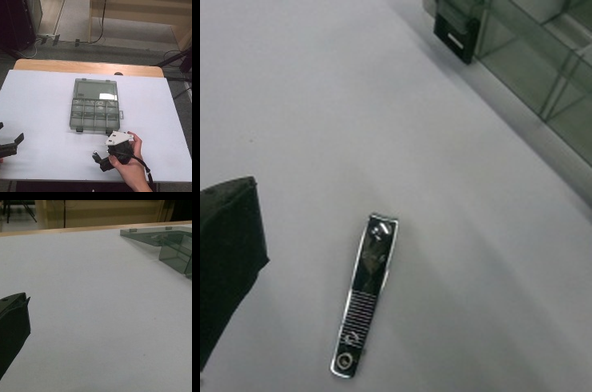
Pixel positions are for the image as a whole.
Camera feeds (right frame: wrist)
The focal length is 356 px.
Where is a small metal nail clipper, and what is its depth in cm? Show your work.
Pixel: (364, 294)
Edges: (349, 293), (377, 299)
Apparent size = √((377 - 349)² + (299 - 293)²) = 29 px
Physical size ≈ 1.1 cm
Depth = focal length × physical size / apparent size = 356 × 1.1 / 29 = 13.5 cm
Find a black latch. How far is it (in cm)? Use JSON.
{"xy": [455, 38], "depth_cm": 17.0}
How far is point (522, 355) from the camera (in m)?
0.12
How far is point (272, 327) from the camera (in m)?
0.13
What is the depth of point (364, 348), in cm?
12.5
